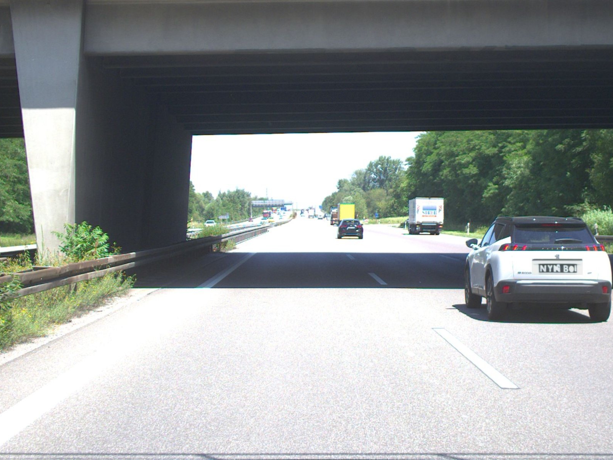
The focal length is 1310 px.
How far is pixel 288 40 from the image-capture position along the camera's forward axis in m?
26.8

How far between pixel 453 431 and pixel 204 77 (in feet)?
78.0

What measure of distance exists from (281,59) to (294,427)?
810 inches

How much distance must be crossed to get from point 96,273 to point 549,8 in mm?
11606

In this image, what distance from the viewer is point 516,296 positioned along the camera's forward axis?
17520mm

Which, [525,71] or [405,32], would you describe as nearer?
[405,32]

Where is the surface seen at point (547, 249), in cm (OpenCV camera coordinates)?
(318, 25, 1727)

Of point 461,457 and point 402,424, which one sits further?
point 402,424

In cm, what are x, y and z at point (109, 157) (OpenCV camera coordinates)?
(-439, -160, 2931)

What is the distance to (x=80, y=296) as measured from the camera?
1981cm

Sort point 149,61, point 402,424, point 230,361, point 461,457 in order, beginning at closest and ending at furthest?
point 461,457 < point 402,424 < point 230,361 < point 149,61

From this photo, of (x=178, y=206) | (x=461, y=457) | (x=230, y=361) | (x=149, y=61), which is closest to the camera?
(x=461, y=457)

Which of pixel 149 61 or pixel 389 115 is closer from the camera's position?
pixel 149 61

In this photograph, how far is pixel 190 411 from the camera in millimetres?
10304

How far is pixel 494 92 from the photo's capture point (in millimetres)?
41152

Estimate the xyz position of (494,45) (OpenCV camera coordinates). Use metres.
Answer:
(3.88, -3.78, 27.00)

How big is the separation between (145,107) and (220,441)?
26420 millimetres

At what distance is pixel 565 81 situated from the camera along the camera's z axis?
38.0 meters

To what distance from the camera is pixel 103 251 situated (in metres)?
24.8

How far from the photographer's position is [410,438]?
9072 millimetres

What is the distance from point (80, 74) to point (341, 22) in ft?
17.7

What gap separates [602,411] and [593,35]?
17.8 m

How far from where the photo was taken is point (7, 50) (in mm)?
26411
